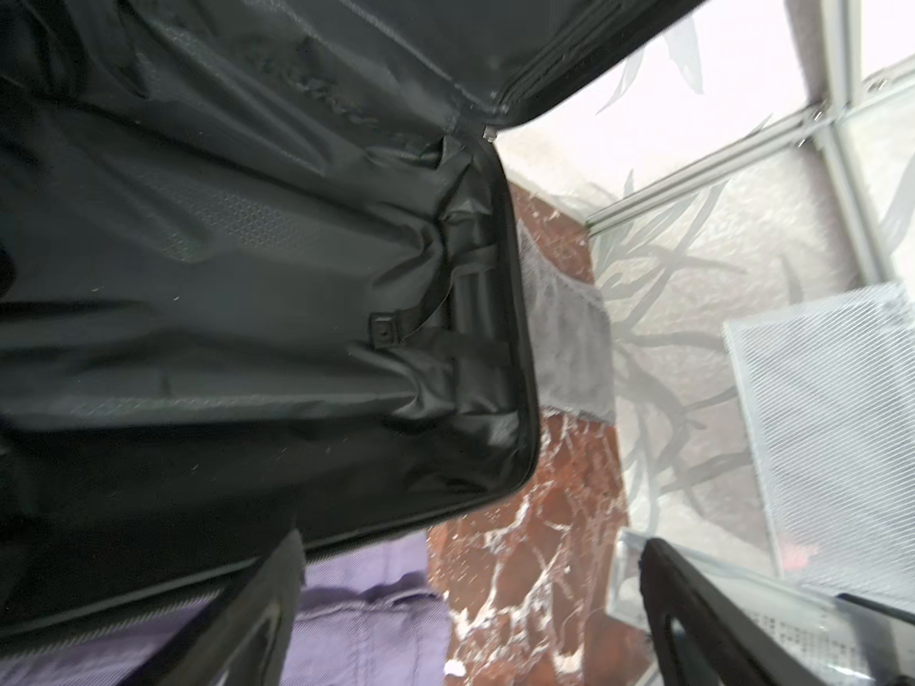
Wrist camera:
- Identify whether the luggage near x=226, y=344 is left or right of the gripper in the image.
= left
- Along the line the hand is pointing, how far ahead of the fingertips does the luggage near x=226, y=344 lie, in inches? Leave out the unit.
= 6.9
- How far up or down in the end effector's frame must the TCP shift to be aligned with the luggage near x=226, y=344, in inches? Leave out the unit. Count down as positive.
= 1.3
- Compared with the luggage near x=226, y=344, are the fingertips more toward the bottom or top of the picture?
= bottom
